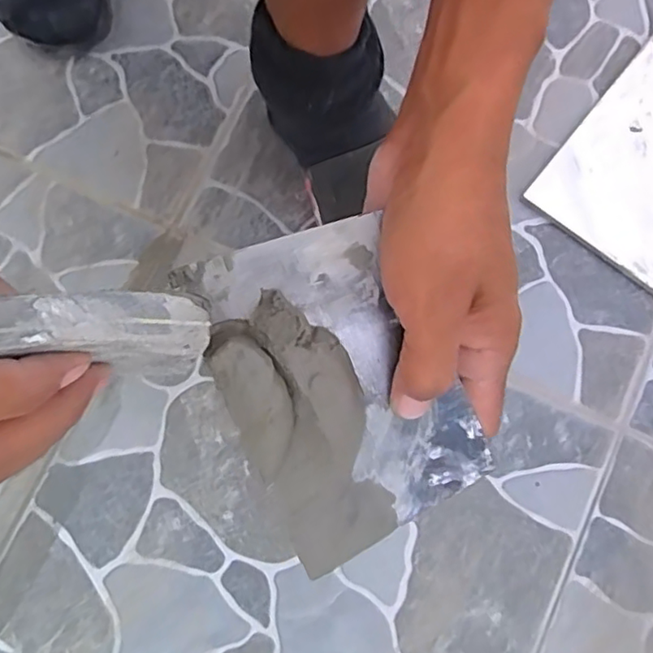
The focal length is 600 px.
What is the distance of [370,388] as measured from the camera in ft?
0.831

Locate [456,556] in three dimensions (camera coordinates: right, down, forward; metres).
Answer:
(0.099, 0.175, 0.454)

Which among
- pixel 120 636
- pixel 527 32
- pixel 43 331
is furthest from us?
pixel 120 636

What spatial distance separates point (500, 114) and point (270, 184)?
31.2cm

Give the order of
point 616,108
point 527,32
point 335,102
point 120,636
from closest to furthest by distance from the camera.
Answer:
point 527,32
point 335,102
point 120,636
point 616,108

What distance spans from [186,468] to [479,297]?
320mm

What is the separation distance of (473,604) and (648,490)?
0.160 meters

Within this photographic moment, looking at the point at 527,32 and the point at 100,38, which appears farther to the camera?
the point at 100,38

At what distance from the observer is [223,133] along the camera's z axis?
527mm

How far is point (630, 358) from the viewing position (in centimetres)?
47.7

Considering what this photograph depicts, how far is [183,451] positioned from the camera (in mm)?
474

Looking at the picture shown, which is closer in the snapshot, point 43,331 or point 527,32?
point 43,331

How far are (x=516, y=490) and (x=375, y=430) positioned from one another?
25.6cm

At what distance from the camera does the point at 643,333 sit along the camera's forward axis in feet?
1.579

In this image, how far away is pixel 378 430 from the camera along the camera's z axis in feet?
0.838

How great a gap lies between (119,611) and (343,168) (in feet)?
1.217

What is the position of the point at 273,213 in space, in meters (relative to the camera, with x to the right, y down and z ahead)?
(-0.046, -0.097, 0.511)

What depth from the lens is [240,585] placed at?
453 millimetres

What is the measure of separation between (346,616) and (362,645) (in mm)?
23

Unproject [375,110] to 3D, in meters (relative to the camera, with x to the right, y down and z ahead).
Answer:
(0.035, -0.154, 0.424)

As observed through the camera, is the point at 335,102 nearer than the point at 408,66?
Yes

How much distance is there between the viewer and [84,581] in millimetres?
456

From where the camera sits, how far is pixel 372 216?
0.245 meters
